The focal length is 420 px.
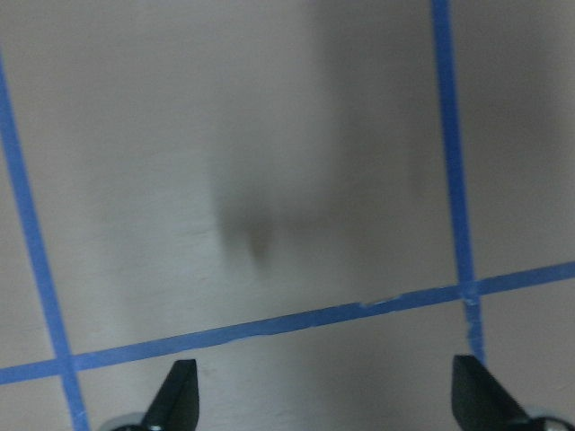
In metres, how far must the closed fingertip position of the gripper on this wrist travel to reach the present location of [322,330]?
0.095

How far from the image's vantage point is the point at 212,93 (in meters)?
0.236

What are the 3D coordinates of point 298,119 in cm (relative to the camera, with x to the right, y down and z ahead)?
(0.5, -5.6, 24.0)

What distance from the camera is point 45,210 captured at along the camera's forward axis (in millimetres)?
238

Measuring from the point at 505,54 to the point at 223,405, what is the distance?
268 mm

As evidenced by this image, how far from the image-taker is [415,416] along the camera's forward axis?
0.263 metres

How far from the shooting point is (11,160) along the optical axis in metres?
0.234

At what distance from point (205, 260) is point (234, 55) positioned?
0.119 m

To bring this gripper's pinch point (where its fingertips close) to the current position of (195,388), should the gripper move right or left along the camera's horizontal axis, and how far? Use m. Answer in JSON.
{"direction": "left", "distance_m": 0.045}

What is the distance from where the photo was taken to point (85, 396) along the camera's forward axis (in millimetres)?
250

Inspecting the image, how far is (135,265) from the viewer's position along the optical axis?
0.244 metres

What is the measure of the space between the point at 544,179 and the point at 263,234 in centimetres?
17.3

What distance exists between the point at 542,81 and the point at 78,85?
267mm

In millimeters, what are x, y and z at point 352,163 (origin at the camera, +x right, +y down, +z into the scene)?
(37, -31, 244)

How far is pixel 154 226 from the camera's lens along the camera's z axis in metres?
0.243

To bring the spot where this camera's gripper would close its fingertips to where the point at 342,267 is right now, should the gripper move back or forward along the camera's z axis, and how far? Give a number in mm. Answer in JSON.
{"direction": "forward", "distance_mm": 90}

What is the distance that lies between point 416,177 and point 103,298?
0.198m

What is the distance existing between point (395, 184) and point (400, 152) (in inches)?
0.75

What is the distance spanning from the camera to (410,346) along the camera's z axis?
0.258 metres

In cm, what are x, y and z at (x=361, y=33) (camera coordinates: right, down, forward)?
(4.1, -10.4, 23.7)

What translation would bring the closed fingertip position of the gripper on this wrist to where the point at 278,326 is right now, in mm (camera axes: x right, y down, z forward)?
(-19, 9, 92)

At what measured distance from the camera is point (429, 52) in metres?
0.239
